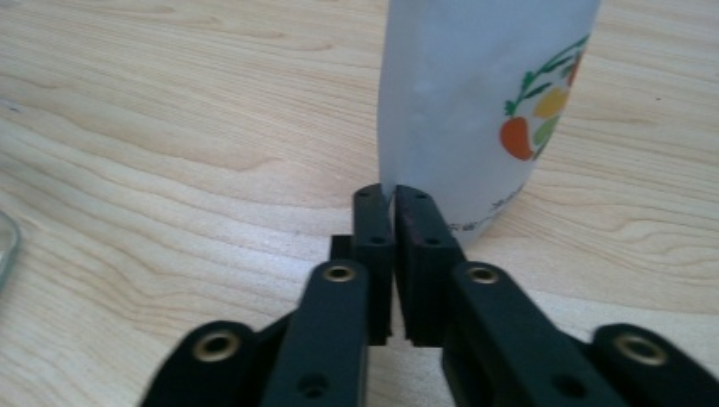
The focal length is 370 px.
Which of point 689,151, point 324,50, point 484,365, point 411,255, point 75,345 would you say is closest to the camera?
point 484,365

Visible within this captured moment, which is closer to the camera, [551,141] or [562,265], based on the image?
[562,265]

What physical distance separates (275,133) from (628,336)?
15.4 centimetres

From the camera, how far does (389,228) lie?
0.08m

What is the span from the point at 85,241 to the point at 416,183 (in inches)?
4.95

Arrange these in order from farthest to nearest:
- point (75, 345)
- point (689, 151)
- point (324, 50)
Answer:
1. point (324, 50)
2. point (689, 151)
3. point (75, 345)

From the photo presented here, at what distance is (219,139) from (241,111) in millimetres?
22

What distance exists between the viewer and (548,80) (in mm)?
87

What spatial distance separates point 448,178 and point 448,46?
0.117ft

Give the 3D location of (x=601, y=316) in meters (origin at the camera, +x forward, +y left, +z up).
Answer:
(0.124, -0.082, -0.038)

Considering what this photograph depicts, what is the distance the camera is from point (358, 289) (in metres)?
0.07

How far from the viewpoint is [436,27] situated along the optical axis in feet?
0.27

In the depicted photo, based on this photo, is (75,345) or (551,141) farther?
(551,141)

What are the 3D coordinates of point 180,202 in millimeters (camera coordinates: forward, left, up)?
(150, 73, 0)

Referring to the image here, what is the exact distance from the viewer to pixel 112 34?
22.7cm

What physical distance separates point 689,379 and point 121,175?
187mm

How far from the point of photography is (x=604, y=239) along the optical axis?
0.14 m

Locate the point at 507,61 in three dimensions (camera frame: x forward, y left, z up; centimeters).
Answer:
(8.3, -3.4, 3.2)

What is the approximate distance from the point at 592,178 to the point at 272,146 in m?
0.14

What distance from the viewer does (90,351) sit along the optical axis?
115 mm

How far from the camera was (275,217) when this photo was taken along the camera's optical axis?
0.15m

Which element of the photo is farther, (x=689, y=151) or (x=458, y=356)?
(x=689, y=151)

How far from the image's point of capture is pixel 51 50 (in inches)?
8.51
